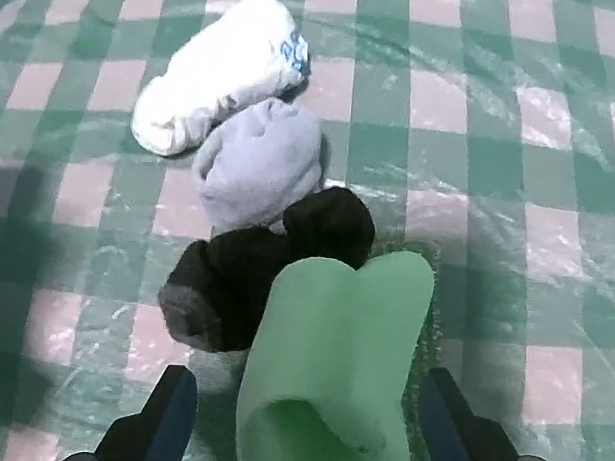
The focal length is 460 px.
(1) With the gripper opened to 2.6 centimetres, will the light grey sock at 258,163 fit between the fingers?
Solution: no
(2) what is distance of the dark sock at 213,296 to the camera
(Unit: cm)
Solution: 15.7 centimetres
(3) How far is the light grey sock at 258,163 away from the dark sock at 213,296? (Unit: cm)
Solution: 5.2 centimetres
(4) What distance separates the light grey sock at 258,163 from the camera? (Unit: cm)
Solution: 16.8 centimetres
